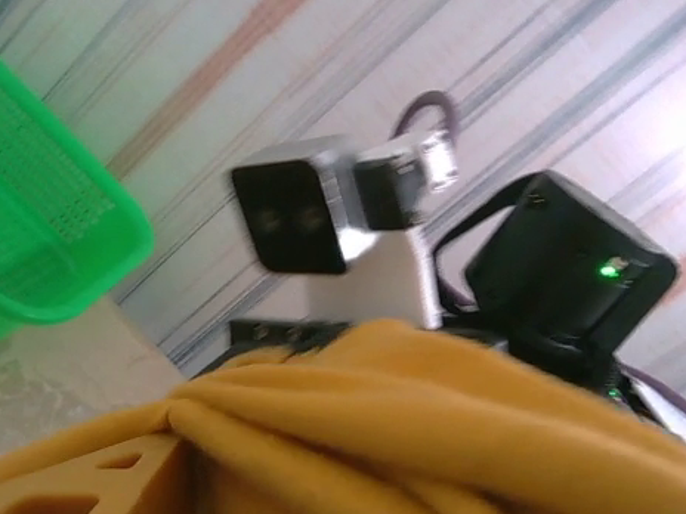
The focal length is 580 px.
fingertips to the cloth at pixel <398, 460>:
0.026 metres
